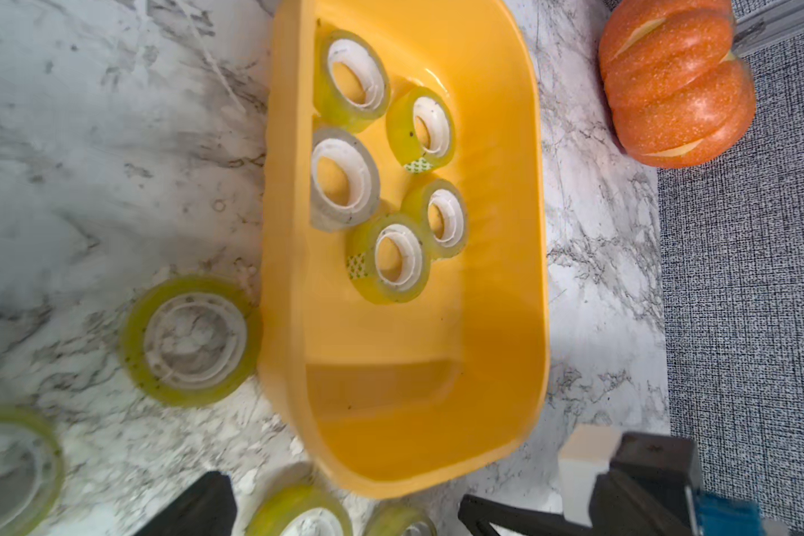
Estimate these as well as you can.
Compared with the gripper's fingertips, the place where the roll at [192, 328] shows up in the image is higher.
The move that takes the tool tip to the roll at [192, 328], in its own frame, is 8.5 cm to the left, 0.2 cm up and 6.3 cm forward.
